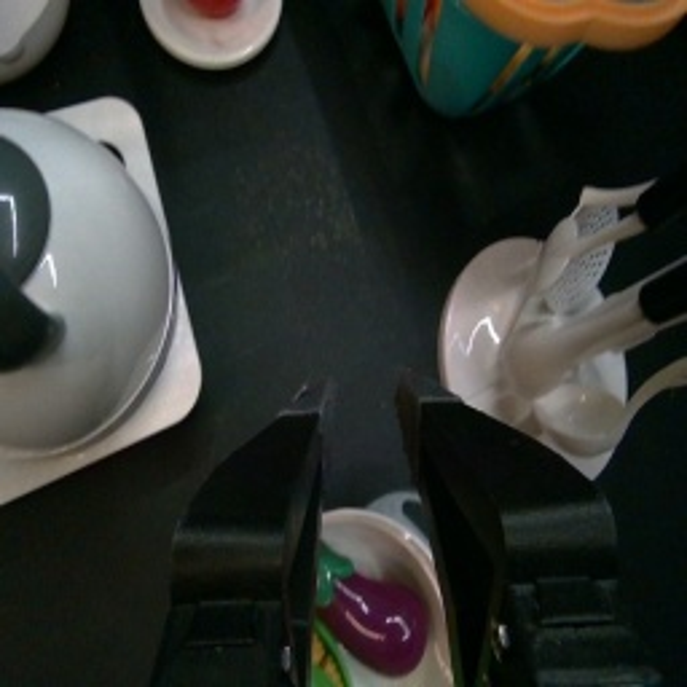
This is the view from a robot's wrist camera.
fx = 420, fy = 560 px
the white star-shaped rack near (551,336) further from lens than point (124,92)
No.
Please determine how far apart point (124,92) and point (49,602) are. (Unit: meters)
The actual distance between point (124,92) and point (49,602) is close to 0.247 m.
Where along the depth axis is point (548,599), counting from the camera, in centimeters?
From the viewpoint of this photo, point (548,599) is 6.9 cm away.
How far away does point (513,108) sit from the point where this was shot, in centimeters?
In this image, the depth of point (513,108) is roughly 35.6 cm.
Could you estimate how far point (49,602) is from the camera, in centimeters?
From the viewpoint of this photo, point (49,602) is 21.9 cm away.
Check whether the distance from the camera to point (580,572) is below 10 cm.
Yes.
